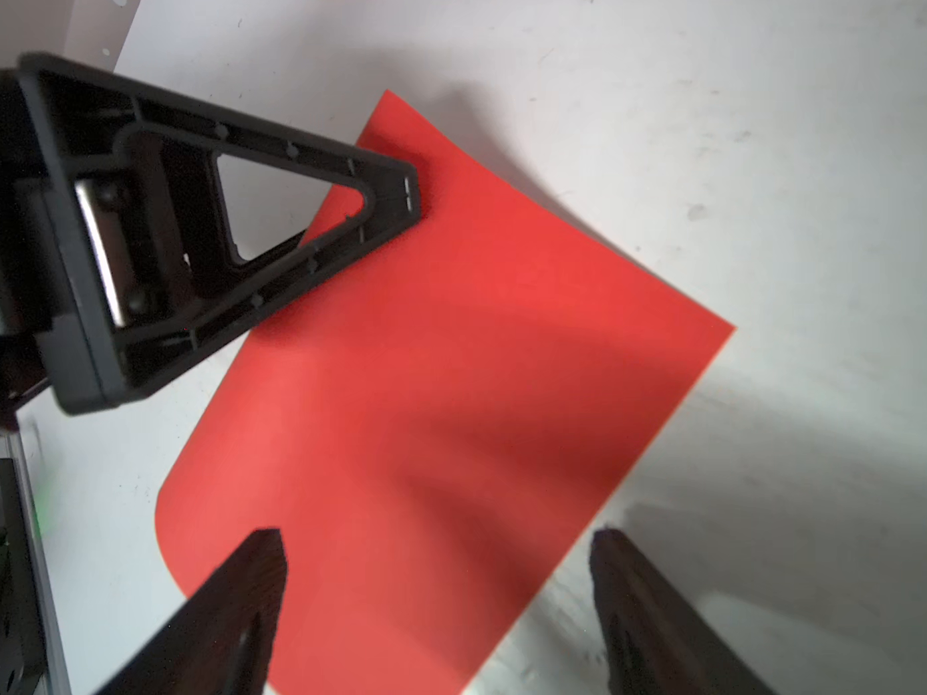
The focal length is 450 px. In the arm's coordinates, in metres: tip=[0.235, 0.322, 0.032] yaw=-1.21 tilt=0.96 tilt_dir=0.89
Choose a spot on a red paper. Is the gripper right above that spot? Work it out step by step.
Red paper: at (448, 384)
Going straight down, the gripper lands at: (494, 536)
Offset right in the image: about -0.009 m
Offset up in the image: about 0.035 m
Image right, in the arm's axes = (cos(yaw), sin(yaw)) = (cos(-1.21), sin(-1.21)) = (0.353, -0.936)
Image up, in the arm's axes = (-sin(yaw), cos(yaw)) = (0.936, 0.353)
Move = offset right * image right + offset up * image up = -0.009 * (0.353, -0.936) + 0.035 * (0.936, 0.353) = (0.030, 0.021) m
Target = tip + move = (0.235, 0.322) + (0.030, 0.021) = (0.265, 0.343) m
Distance to move = sqrt(0.030^2 + 0.021^2) = 0.037 m
Lined up (within 0.02 m)? 0.037 >= 0.02, so no
